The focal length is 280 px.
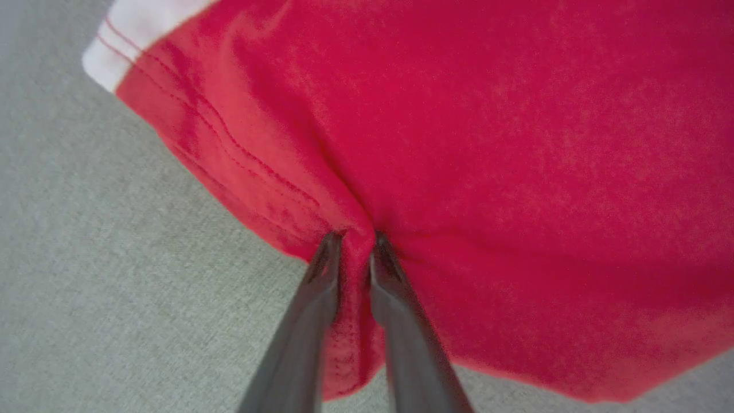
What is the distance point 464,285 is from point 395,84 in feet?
0.273

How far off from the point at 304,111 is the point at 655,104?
138mm

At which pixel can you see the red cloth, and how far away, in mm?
[487,144], 110 mm

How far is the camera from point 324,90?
114 millimetres

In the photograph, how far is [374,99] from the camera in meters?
0.113

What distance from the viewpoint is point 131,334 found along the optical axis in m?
0.128

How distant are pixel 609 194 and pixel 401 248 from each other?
8.4 cm

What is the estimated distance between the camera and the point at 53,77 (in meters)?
0.125

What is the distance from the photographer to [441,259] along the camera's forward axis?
110 mm

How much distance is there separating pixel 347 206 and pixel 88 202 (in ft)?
0.399

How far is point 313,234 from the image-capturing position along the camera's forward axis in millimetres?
111

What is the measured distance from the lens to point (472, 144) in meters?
0.110

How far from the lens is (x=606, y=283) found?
4.15 inches

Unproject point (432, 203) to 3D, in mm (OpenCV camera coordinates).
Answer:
(26, 2, 111)

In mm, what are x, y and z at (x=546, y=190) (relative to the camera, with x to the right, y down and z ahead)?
(71, -3, 108)
